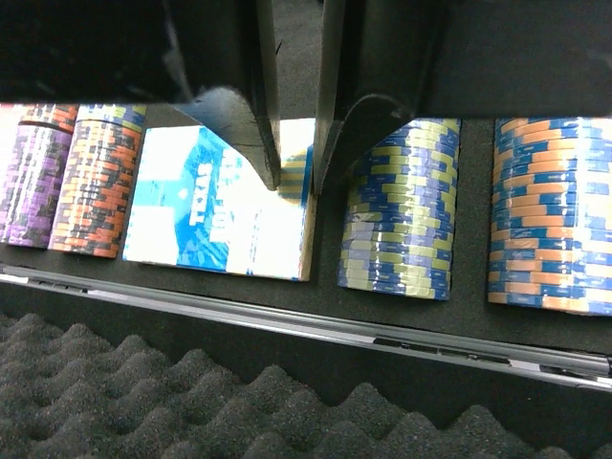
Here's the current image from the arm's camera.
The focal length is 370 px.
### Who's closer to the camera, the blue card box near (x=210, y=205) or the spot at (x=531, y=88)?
spot at (x=531, y=88)

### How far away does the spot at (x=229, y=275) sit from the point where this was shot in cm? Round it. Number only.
16

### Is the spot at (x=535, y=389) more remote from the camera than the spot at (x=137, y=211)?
no

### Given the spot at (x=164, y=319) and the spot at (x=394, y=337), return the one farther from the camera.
spot at (x=164, y=319)

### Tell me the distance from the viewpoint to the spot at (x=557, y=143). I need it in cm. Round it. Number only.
11

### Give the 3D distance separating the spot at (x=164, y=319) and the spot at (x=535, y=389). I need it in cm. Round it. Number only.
13

